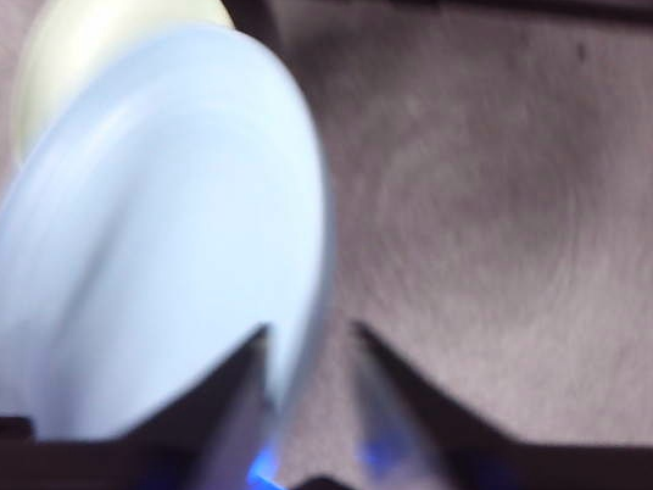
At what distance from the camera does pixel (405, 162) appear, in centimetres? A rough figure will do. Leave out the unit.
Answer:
28
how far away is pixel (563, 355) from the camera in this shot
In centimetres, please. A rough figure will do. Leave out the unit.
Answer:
24
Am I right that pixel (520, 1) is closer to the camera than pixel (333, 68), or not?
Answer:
yes
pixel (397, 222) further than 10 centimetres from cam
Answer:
yes
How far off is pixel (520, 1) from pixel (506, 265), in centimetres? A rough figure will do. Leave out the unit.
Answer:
11
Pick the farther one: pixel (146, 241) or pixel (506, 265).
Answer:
pixel (506, 265)
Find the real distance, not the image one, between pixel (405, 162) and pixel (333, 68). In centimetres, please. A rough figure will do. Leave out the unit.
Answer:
7
